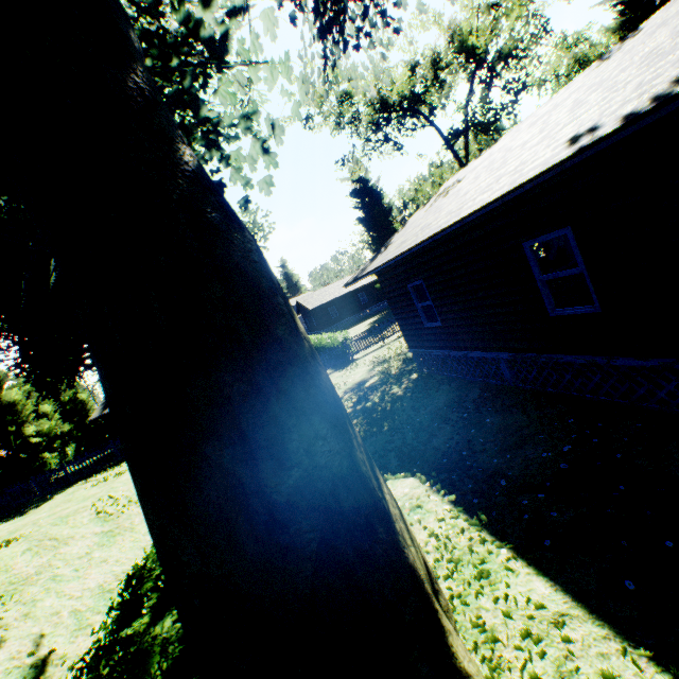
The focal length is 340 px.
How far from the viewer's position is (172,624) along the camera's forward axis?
3.83 meters

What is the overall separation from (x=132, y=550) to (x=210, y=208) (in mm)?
9750

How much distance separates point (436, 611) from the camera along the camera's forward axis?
2279 millimetres

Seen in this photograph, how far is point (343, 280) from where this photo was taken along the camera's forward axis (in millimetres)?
53531

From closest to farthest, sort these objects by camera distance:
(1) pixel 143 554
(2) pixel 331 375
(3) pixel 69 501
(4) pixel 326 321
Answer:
(1) pixel 143 554 < (3) pixel 69 501 < (2) pixel 331 375 < (4) pixel 326 321

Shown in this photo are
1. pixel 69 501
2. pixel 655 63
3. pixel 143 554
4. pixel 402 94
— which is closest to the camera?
pixel 655 63

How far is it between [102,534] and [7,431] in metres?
37.4

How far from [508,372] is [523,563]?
5.80m

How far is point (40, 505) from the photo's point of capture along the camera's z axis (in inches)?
514

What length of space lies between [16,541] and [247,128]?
12.8 metres

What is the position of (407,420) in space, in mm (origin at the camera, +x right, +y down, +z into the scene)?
(2016, 2391, 10000)

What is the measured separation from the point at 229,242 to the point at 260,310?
52 centimetres

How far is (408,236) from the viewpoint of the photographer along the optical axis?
32.3 feet

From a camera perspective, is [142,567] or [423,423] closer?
[142,567]

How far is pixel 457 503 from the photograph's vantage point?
523 cm

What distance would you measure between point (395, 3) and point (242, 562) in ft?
36.4

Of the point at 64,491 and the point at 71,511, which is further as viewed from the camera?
the point at 64,491

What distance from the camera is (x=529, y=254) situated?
6707 mm

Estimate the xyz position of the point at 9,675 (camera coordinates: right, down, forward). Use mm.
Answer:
(-5552, 5641, 5703)

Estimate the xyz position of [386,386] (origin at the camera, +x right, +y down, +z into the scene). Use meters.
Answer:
(1.95, 1.95, 14.01)

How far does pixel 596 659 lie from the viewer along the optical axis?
2.82 meters

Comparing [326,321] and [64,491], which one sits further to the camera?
[326,321]

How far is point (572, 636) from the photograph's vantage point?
9.99ft
